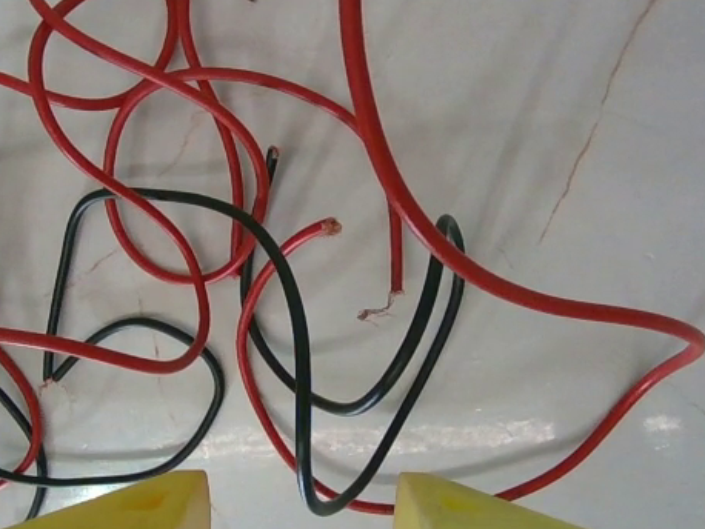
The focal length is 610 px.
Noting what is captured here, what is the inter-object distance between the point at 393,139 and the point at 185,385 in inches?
4.00

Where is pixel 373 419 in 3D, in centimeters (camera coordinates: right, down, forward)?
(0.6, 4.7, 18.4)

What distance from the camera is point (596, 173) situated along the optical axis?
16.1cm

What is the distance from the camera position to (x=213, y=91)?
0.171 meters

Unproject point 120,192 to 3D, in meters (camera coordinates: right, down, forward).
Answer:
(-0.068, -0.021, 0.173)

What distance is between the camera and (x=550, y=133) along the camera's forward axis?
0.529 feet

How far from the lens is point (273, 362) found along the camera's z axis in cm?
18.2

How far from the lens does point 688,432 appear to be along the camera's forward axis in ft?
0.558

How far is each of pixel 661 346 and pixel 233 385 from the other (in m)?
0.123

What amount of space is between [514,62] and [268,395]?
119 millimetres

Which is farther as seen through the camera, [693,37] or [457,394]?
[457,394]

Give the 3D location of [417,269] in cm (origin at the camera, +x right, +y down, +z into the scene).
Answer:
(1.8, 0.2, 17.3)

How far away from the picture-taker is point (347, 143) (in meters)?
0.170

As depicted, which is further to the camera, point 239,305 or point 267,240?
point 239,305

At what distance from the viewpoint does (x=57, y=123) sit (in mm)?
175

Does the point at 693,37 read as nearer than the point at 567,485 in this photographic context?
Yes

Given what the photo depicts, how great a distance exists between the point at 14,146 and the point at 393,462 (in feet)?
0.515

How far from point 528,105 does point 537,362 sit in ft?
0.228

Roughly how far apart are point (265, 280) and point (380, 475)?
0.071 metres

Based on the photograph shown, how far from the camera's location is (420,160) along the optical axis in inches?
6.60

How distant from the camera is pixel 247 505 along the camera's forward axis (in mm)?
198
